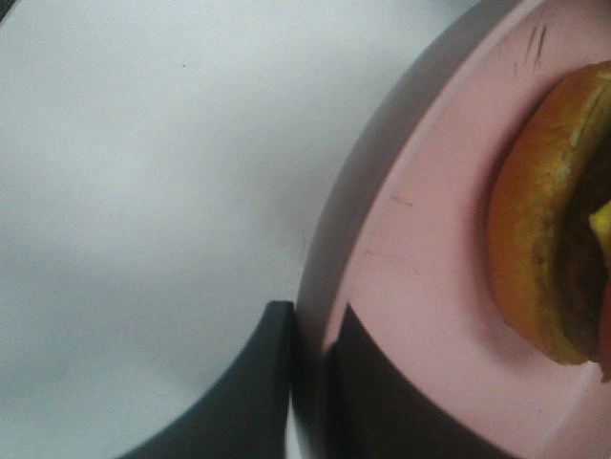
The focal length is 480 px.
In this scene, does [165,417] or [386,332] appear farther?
[165,417]

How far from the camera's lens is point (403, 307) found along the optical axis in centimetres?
12.2

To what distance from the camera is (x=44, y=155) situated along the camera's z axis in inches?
7.22

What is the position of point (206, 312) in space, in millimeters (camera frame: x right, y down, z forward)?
(-50, 51, 241)

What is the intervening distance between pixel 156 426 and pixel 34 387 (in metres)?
0.066

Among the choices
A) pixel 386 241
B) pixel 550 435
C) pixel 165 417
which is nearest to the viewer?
pixel 386 241

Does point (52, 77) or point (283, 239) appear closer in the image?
point (52, 77)

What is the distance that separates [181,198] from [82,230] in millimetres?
42

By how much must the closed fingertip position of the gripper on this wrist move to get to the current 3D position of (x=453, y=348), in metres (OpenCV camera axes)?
(0.042, 0.007, 0.015)

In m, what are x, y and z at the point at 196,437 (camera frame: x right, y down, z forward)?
(-0.014, 0.030, 0.063)

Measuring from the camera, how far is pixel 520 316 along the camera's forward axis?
0.132 metres

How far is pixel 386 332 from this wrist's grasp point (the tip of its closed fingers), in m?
0.020

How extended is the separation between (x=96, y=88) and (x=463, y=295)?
0.152m

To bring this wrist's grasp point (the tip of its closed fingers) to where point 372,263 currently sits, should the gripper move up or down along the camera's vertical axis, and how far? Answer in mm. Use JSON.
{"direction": "up", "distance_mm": 19}

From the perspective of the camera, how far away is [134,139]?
0.197m

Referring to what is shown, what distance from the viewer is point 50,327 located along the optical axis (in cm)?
20.5

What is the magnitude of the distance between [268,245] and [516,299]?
139 millimetres

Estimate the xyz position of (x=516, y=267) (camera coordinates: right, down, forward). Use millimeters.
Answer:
(57, 15, 129)

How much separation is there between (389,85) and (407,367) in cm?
16.6

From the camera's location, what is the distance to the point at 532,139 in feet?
0.419

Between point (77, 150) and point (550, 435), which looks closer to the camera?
point (550, 435)

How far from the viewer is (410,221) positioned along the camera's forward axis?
0.117 m

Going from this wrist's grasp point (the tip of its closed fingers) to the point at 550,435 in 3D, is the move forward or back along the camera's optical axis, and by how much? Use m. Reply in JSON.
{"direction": "forward", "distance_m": 0.038}

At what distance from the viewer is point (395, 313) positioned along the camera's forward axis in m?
0.121

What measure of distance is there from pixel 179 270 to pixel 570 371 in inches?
6.46

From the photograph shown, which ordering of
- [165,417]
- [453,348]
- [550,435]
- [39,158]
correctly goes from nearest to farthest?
[453,348]
[550,435]
[39,158]
[165,417]

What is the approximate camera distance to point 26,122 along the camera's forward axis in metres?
0.177
